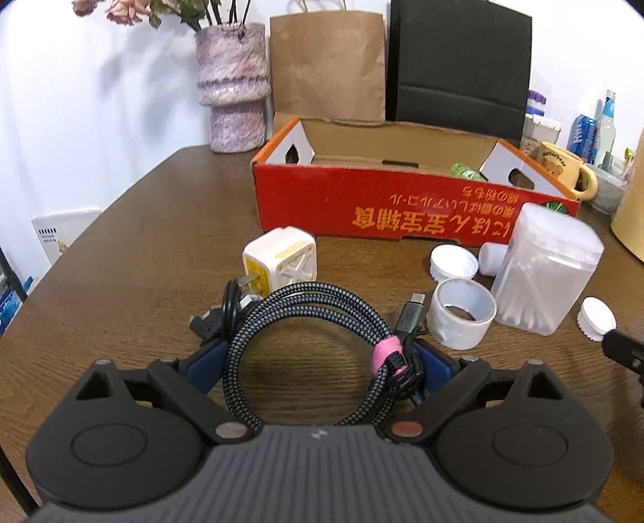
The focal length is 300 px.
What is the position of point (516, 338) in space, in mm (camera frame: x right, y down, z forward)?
(143, 51, 182)

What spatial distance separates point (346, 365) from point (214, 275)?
5.22 inches

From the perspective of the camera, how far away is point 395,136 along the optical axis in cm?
41.8

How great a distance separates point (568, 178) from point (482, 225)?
0.354m

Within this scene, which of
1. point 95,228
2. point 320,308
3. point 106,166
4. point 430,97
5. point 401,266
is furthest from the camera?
point 106,166

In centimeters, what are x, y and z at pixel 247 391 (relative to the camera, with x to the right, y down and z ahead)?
(-4.2, 7.0, 15.8)

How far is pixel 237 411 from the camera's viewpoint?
0.122 m

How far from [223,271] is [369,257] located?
0.123 meters

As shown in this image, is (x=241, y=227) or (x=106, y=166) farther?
(x=106, y=166)

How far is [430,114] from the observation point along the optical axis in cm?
43.9

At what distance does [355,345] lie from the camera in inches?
7.24

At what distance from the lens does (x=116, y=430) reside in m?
0.048

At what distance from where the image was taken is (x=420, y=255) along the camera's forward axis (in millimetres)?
259

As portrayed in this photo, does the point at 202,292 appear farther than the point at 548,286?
Yes

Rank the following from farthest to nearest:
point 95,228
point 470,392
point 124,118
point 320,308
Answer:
point 124,118 > point 95,228 > point 320,308 > point 470,392

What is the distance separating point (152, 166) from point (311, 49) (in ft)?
1.538

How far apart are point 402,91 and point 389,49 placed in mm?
123

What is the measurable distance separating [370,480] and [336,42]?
1.866 ft

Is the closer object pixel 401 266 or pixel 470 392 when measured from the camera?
pixel 470 392

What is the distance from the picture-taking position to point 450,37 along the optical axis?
1.149ft

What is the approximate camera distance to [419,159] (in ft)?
1.432

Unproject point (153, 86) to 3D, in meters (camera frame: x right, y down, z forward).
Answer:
(-0.376, -0.408, 0.504)

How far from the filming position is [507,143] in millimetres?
367
